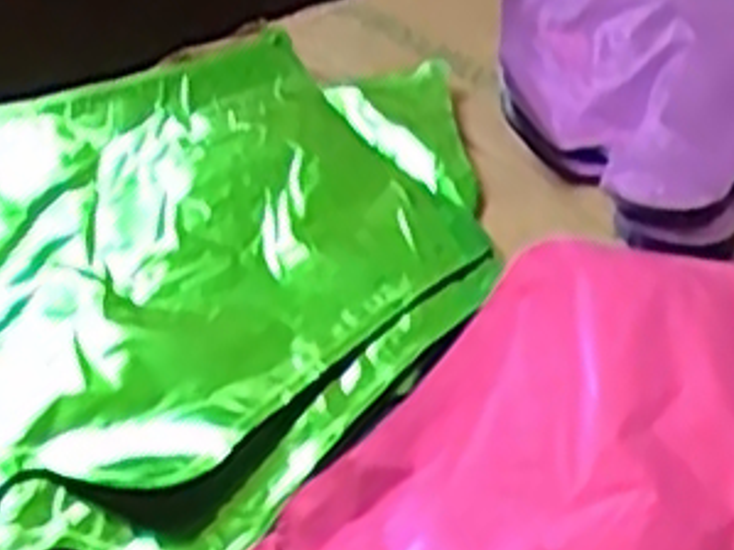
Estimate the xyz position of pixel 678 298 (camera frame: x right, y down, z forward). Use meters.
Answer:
(0.105, 0.008, 0.462)

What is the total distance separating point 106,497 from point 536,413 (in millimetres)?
133

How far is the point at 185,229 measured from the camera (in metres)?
0.525

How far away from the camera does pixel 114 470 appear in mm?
410

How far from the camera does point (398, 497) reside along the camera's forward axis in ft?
1.319

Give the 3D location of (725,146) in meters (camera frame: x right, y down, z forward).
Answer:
(0.137, -0.049, 0.528)

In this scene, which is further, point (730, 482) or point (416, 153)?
point (416, 153)

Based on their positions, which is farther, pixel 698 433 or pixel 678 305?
pixel 678 305

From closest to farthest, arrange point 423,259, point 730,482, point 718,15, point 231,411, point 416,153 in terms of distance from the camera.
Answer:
point 730,482 < point 231,411 < point 423,259 < point 416,153 < point 718,15

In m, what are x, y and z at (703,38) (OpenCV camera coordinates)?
(0.144, -0.101, 0.595)

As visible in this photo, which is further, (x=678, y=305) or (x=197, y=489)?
(x=678, y=305)

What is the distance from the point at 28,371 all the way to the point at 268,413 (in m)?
0.088

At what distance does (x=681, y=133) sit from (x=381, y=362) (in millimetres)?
163

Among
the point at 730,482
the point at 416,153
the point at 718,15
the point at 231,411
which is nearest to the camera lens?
the point at 730,482

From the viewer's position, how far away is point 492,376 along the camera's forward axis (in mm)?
440

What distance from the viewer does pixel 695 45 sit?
0.592m

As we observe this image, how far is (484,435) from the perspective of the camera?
419 mm

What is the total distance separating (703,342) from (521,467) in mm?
80

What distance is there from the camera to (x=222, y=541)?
399mm

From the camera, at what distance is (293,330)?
46.9cm

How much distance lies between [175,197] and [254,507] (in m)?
0.174

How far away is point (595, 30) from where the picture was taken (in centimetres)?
60.6

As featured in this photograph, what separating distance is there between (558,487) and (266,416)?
9.8cm
